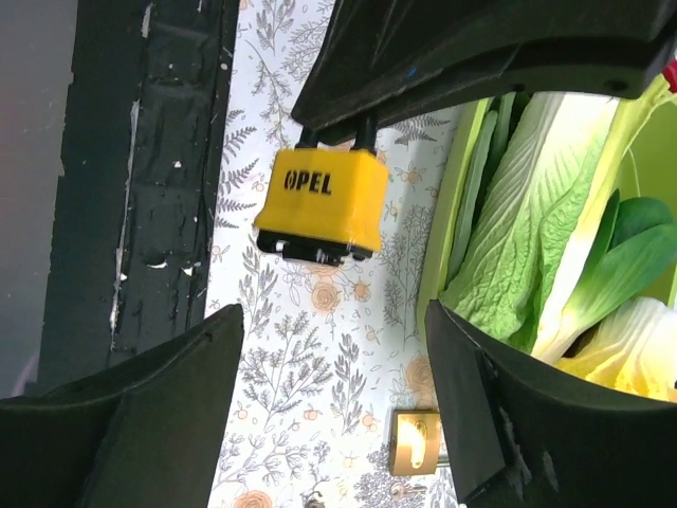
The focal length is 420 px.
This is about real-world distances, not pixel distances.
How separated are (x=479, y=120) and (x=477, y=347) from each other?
1.047 ft

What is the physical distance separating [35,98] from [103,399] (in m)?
0.39

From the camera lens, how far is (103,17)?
0.36 metres

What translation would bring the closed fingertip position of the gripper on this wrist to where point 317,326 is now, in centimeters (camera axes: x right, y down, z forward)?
(-2.0, 4.9, 26.8)

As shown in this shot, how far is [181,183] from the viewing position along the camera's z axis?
0.38 m

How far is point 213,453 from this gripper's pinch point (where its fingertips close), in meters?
0.06

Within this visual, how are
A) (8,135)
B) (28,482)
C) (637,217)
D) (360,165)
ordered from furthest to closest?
(637,217) → (8,135) → (360,165) → (28,482)

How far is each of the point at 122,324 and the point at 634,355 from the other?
1.469ft

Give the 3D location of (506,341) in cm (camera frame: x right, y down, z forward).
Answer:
(13.1, 6.5, 32.5)

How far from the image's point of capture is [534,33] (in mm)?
123

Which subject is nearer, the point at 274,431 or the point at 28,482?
the point at 28,482

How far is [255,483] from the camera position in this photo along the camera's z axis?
0.40 m

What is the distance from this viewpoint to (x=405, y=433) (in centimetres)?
43.0

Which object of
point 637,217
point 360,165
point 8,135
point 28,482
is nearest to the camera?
point 28,482

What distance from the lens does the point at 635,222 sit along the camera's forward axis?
0.41m

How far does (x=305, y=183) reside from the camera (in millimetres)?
154

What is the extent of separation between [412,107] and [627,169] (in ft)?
1.55

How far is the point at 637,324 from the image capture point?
1.244ft

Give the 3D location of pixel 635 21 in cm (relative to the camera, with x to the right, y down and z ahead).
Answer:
(7.8, -6.2, 10.8)

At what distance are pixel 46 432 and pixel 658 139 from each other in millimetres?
597

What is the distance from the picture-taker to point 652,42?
0.12 meters

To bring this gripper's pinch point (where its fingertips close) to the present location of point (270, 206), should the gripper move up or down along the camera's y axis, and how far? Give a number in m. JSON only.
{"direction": "up", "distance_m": 0.039}

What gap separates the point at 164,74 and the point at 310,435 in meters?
0.37

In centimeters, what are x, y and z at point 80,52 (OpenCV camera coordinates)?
(-22.3, -17.8, 35.5)

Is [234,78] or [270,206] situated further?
[234,78]

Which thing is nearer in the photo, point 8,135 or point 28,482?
point 28,482

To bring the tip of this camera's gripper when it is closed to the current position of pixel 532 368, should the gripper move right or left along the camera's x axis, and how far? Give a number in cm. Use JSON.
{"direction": "right", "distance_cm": 4.3}
